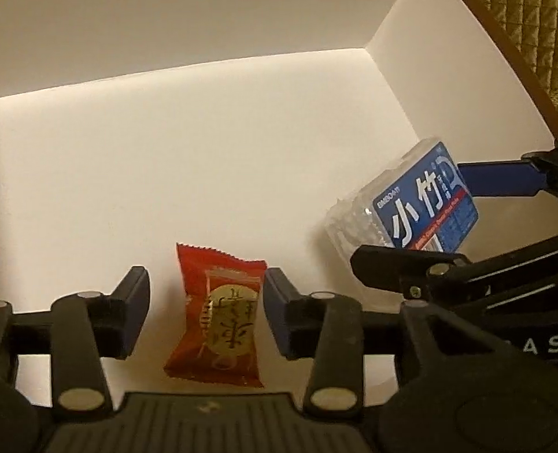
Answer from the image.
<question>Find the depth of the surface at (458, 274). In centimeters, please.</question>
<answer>13.5 centimeters.</answer>
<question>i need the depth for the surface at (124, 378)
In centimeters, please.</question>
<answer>19.6 centimeters.</answer>
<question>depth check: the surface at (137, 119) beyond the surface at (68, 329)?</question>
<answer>Yes.</answer>
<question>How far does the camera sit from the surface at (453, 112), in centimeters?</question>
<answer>28.5 centimeters.</answer>
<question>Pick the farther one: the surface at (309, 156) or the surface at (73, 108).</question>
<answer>The surface at (309, 156).</answer>
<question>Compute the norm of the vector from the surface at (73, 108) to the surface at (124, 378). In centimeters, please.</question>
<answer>16.2 centimeters.</answer>
